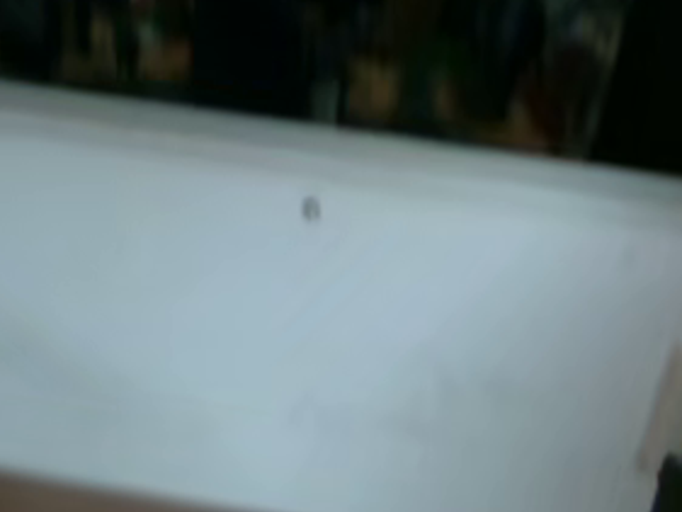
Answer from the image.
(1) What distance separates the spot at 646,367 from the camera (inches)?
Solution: about 28.9 in
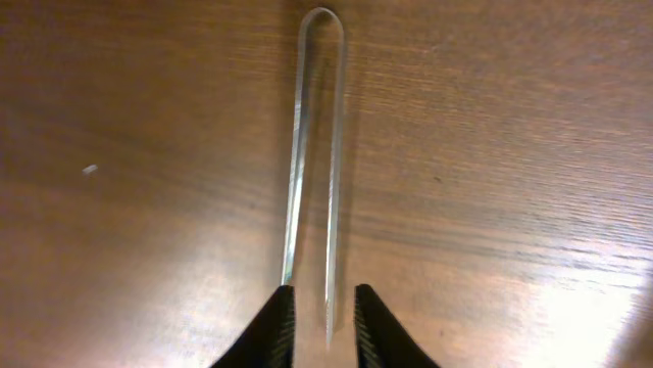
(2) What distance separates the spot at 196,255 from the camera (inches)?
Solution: about 10.2 in
